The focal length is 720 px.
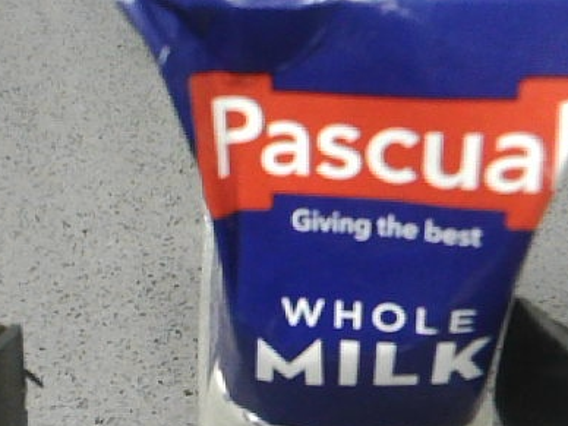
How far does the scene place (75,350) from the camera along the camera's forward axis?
0.275 metres

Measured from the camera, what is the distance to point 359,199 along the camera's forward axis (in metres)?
0.099

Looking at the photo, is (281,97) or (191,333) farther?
(191,333)

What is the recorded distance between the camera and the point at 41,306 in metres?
0.292

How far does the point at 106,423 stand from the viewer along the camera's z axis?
0.252 m

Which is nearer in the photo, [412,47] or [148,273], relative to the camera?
[412,47]

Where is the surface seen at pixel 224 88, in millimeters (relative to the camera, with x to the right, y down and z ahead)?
(-8, -16, 94)

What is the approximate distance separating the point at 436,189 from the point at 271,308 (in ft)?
0.102

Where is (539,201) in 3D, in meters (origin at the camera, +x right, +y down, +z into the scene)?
(0.034, -0.002, 0.096)

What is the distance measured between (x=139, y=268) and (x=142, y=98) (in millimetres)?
135

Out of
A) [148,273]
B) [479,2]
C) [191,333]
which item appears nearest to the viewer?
[479,2]

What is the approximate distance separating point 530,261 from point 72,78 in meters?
0.277

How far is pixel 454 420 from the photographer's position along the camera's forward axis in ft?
0.414

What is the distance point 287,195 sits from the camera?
100 mm

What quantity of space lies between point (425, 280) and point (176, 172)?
265 mm

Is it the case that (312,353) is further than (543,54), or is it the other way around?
(312,353)

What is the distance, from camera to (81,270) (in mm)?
307

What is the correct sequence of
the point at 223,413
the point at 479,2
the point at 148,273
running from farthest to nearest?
the point at 148,273, the point at 223,413, the point at 479,2

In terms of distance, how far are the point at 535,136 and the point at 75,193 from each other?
28.5cm

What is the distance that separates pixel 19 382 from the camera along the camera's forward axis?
0.098 meters

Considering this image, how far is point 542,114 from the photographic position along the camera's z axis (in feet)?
0.299

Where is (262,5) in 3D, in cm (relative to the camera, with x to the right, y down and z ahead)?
(-0.3, -2.5, 8.8)

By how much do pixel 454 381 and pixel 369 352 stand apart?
1.6 cm
